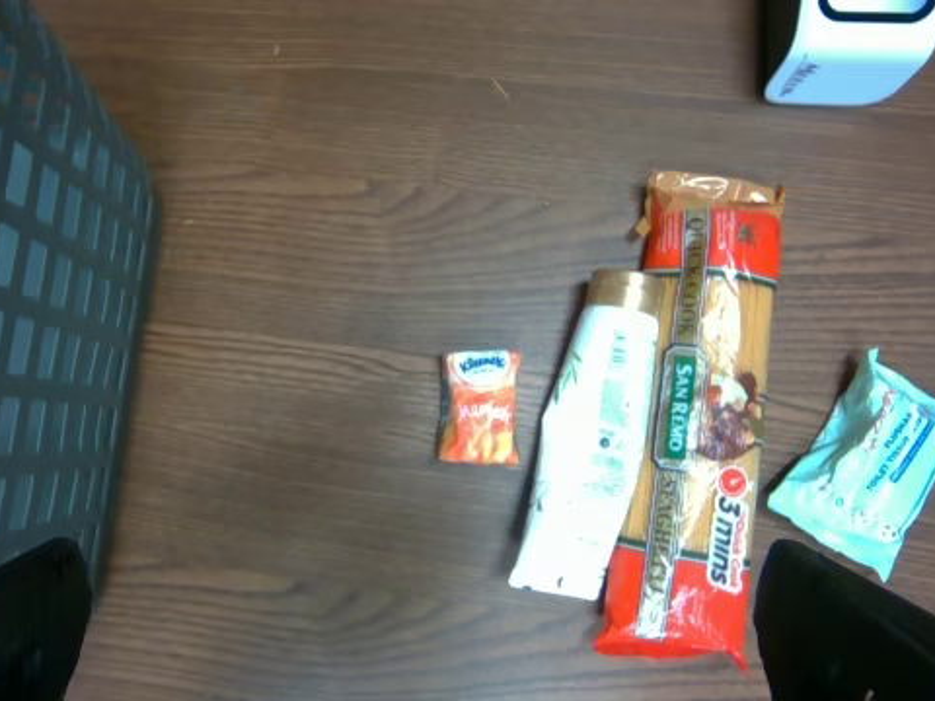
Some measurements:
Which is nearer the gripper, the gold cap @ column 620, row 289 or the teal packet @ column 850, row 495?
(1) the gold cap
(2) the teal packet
1
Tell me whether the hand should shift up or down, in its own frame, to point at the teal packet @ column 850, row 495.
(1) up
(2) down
2
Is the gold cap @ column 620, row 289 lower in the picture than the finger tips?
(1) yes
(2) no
2
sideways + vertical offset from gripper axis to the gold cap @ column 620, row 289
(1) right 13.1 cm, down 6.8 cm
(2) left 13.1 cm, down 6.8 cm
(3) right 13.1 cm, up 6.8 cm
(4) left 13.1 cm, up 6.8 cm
1
